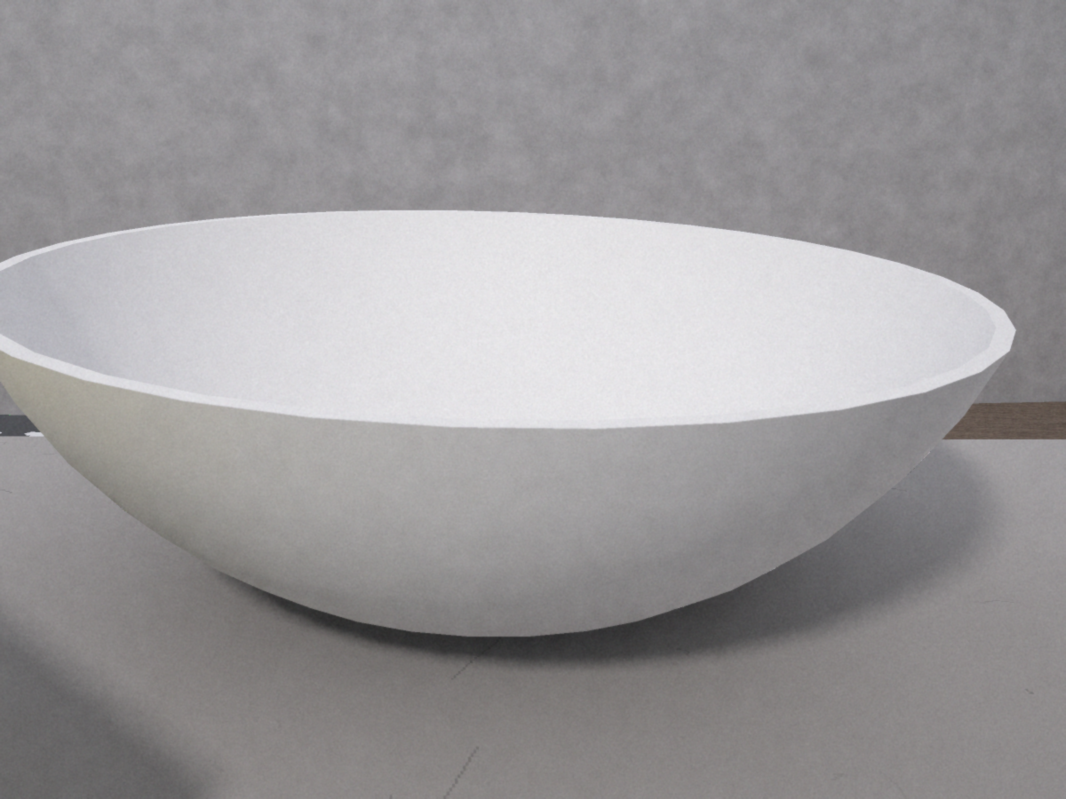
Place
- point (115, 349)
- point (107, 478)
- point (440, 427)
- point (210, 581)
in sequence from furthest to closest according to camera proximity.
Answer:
point (115, 349) > point (210, 581) > point (107, 478) > point (440, 427)

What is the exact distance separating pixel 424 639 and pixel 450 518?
0.191 feet

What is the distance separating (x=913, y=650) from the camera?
7.29 inches

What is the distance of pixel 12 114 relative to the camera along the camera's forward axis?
2.30 metres

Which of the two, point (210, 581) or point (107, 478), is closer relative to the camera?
point (107, 478)

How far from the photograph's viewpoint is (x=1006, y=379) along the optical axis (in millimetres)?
2912

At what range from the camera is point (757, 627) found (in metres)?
0.19

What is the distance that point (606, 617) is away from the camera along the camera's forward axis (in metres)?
0.16

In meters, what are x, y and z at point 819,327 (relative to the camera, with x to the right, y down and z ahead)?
(0.065, -0.016, 0.249)

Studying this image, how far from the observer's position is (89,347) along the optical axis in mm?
216

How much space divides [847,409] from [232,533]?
0.265ft

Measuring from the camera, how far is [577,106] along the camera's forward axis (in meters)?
2.50

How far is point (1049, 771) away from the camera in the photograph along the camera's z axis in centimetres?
15.4

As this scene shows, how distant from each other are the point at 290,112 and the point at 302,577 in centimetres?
239.3

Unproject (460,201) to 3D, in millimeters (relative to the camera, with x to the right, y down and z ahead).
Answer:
(-167, -458, 2519)

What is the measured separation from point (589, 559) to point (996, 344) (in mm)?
76

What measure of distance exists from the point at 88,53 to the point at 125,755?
8.011ft

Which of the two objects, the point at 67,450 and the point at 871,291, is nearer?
the point at 67,450

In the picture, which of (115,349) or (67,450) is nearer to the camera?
(67,450)

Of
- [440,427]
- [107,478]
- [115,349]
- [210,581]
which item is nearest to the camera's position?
[440,427]

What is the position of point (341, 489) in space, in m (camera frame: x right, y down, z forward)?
(-0.023, 0.011, 0.130)

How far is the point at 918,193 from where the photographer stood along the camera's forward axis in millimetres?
2711
